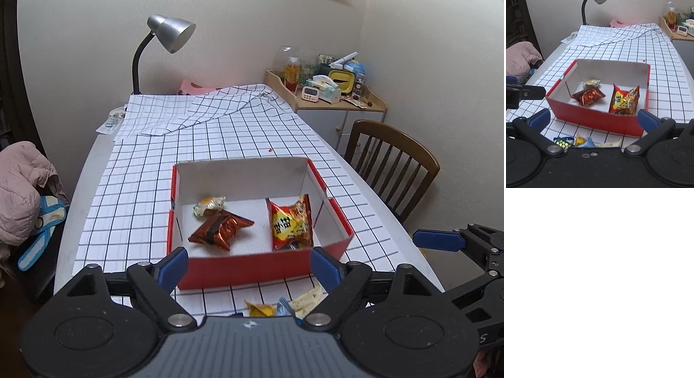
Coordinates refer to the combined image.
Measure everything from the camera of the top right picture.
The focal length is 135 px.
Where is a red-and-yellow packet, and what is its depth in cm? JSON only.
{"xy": [624, 100], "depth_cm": 37.6}
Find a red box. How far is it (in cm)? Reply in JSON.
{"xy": [597, 118], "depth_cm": 33.0}
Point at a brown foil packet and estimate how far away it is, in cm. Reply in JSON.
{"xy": [589, 96], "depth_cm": 43.8}
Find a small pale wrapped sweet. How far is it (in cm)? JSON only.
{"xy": [591, 82], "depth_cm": 50.5}
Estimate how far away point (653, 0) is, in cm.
90.9
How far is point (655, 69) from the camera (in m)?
0.570
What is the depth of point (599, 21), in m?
1.145
